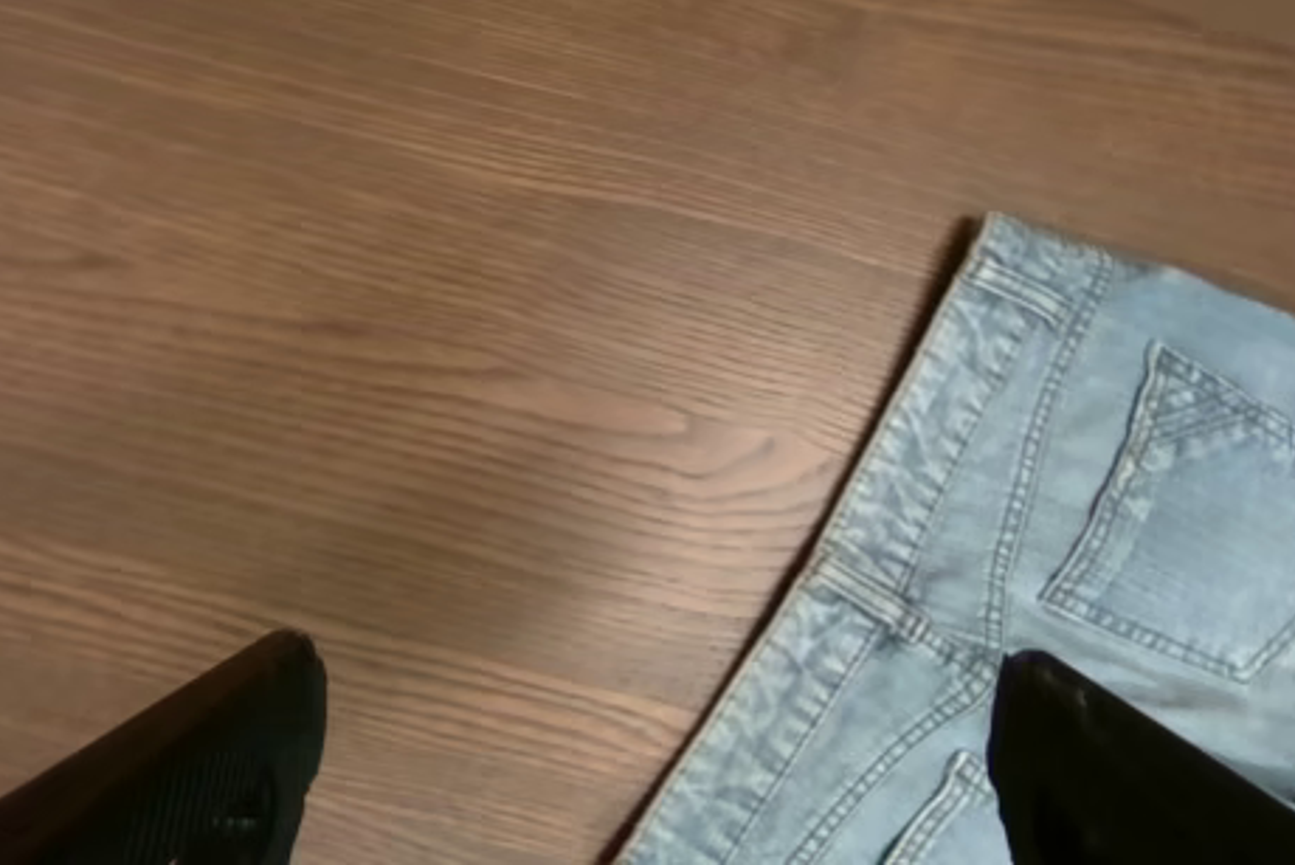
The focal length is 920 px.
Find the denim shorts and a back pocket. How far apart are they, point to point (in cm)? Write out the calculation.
Denim shorts: pixel (1178, 494), depth ≈ 42.3 cm
Back pocket: pixel (1197, 573), depth ≈ 41.9 cm
Gap in the image plane ≈ 3.7 cm
Depth gap = 42.3 - 41.9 = 0.4 cm
Straight-line distance = √(gap in the image plane² + depth gap²) = √(3.7² + 0.4²) = 3.7 cm
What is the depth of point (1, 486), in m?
0.375
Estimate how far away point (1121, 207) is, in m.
0.439
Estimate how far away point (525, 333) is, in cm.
40.4
